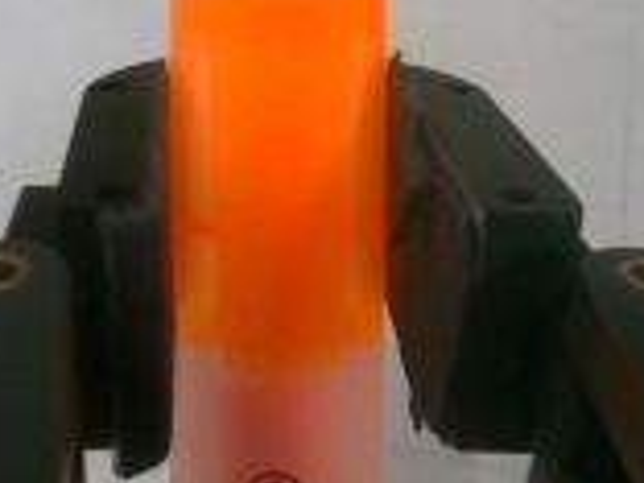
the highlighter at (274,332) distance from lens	10 centimeters
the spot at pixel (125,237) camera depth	8 centimeters
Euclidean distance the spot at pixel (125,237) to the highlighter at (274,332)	3 centimeters
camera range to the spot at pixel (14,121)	20 centimeters
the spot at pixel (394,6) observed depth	21 centimeters
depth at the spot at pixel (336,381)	10 centimeters
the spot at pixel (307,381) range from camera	10 centimeters
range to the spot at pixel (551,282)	8 centimeters
